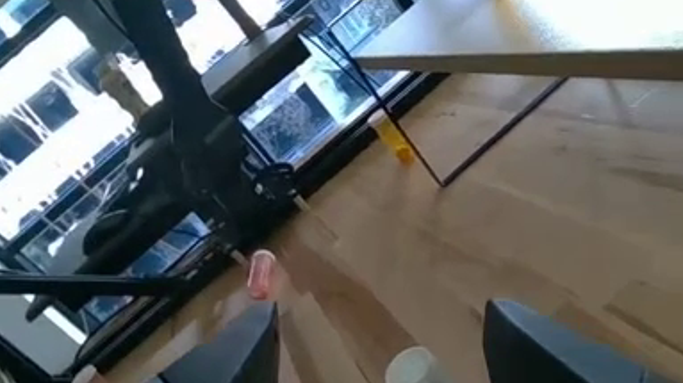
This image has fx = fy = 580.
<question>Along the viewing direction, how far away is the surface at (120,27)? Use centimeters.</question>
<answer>~64.1 centimeters</answer>
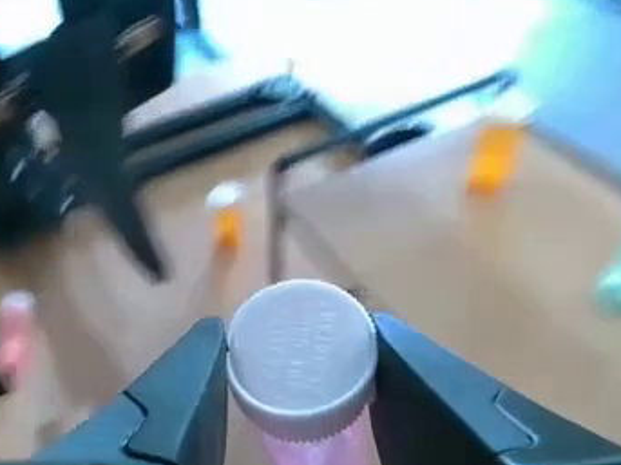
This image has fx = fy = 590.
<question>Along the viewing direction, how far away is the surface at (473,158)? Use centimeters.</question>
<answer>~42.6 centimeters</answer>
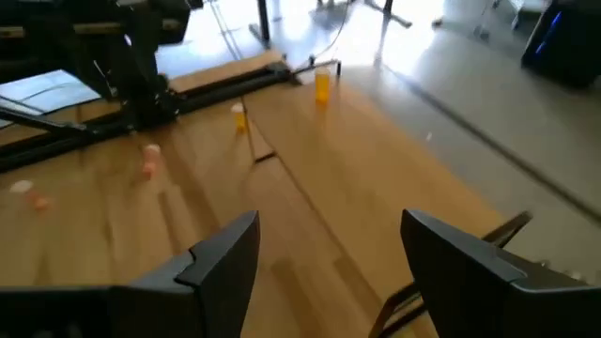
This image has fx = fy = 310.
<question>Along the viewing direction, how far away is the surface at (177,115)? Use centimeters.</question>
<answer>~74.1 centimeters</answer>
